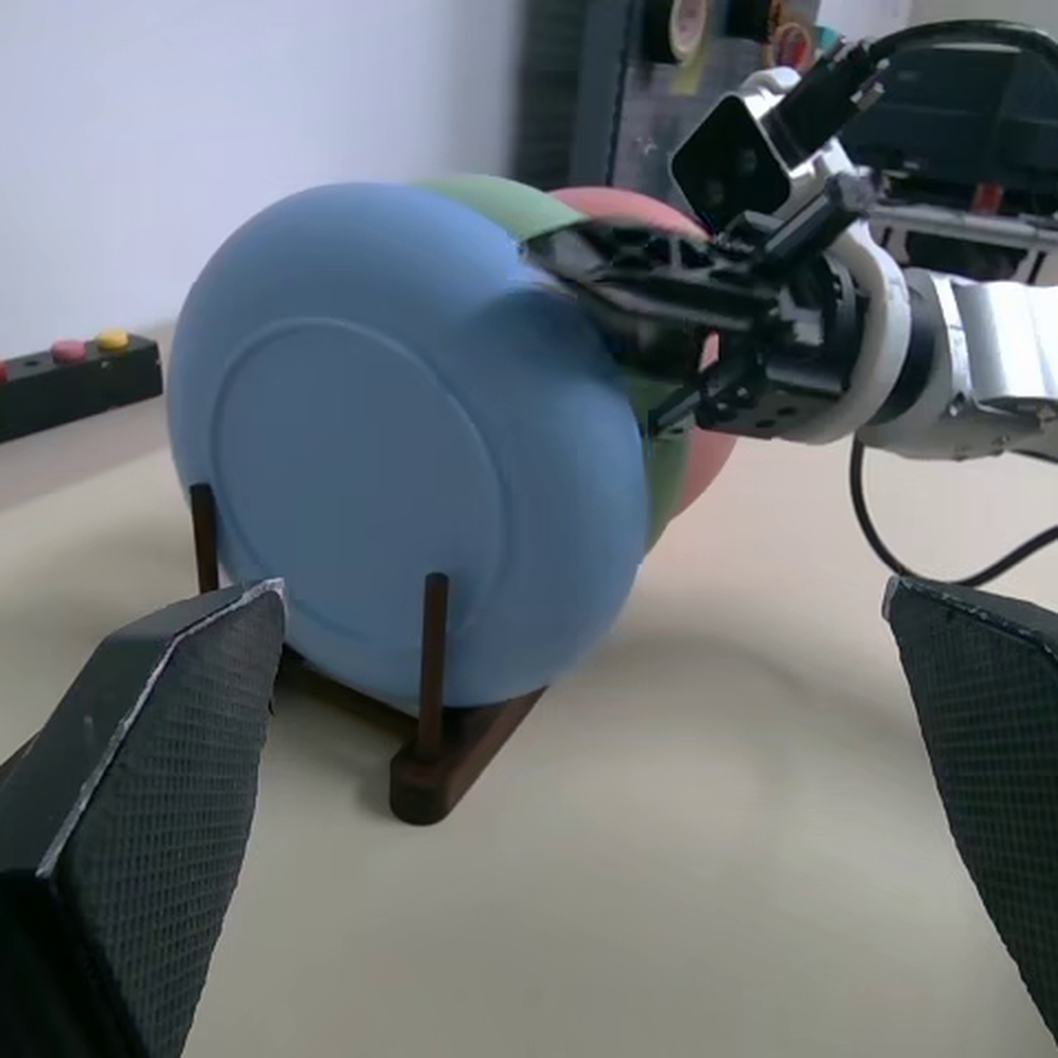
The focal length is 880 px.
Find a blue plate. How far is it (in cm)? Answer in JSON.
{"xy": [397, 408], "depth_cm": 26.0}
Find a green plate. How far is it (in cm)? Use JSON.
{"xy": [514, 197], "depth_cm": 29.4}
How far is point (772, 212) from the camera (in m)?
0.292
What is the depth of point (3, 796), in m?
0.061
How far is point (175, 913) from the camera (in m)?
0.071
